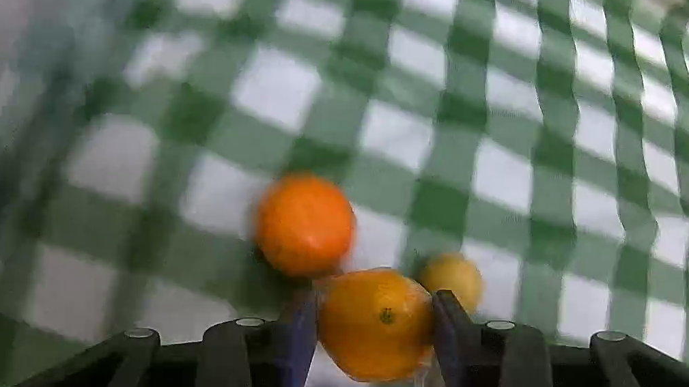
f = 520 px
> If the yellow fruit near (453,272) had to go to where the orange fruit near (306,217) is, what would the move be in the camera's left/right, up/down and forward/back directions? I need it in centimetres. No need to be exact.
7 cm left, 3 cm up and 2 cm back
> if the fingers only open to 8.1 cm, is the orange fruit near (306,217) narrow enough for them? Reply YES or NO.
YES
